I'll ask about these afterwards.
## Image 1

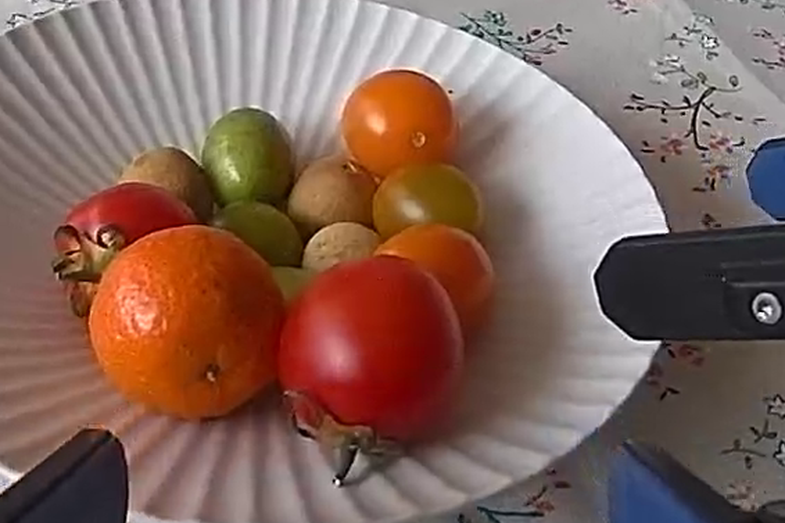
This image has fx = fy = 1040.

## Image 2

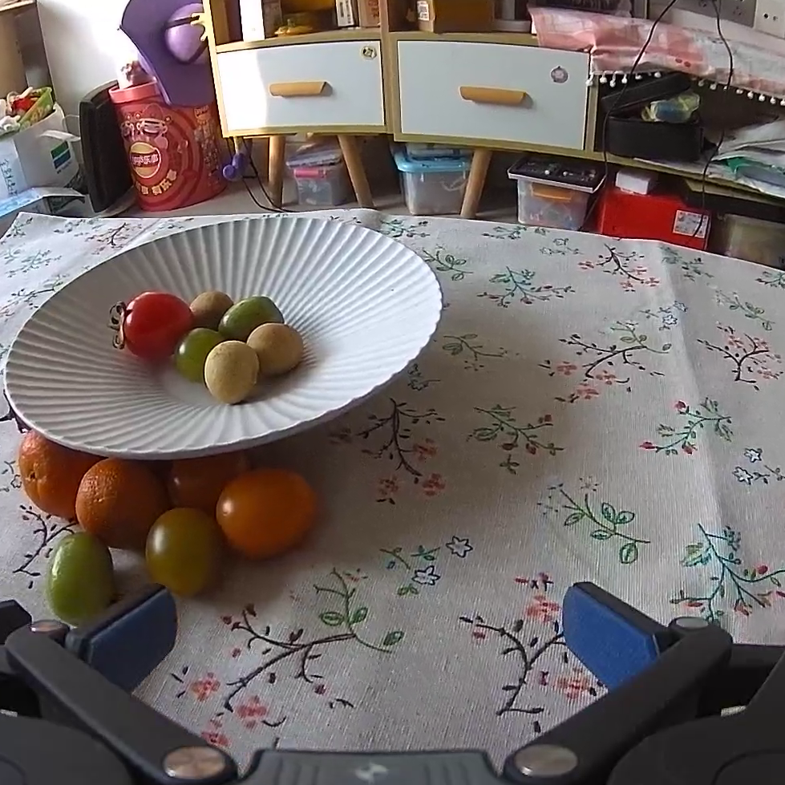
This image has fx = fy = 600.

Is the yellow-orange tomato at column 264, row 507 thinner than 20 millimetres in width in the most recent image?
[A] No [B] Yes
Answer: [A]
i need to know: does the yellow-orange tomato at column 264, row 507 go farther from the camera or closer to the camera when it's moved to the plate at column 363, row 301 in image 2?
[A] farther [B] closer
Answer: [A]
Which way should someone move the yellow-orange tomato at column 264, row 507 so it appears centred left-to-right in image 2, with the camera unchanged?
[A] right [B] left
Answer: [A]
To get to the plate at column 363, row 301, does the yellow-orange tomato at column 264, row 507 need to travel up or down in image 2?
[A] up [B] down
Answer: [A]
